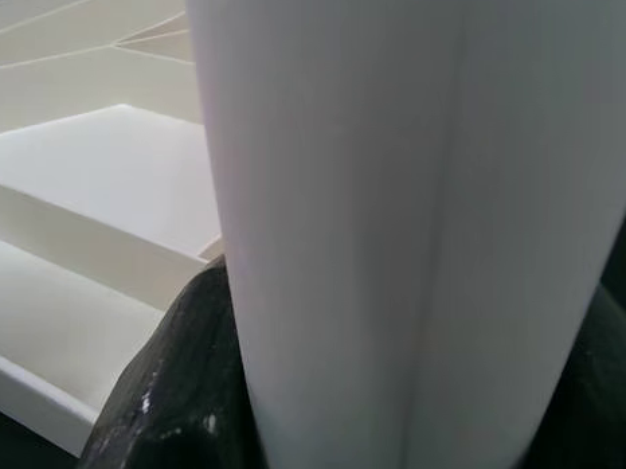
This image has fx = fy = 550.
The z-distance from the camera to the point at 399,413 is 55 mm.
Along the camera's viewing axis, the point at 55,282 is 213 mm out.
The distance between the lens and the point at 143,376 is 61 mm.
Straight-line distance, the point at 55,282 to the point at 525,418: 198 mm.
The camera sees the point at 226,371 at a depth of 60 mm.
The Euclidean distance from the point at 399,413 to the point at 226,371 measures 19 mm.
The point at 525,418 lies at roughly 59 mm from the camera.
